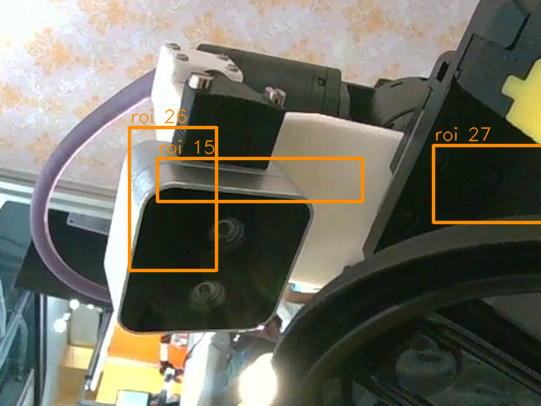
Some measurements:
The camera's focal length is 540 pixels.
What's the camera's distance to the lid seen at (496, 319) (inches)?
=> Looks like 3.4 inches.
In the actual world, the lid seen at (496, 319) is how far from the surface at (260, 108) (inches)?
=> Somewhere around 2.7 inches.
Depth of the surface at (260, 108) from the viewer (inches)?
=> It's 4.9 inches away.
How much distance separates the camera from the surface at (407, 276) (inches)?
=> The surface at (407, 276) sits about 2.9 inches away.
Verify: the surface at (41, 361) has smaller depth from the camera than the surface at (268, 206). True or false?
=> false
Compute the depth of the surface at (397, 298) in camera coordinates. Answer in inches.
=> 3.0 inches, roughly.
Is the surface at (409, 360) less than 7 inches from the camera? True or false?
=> true
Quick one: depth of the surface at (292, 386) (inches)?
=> 3.3 inches, roughly.
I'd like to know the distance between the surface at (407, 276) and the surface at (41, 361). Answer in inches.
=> ~191.1 inches
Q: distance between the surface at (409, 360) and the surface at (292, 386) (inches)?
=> The distance is about 0.8 inches.
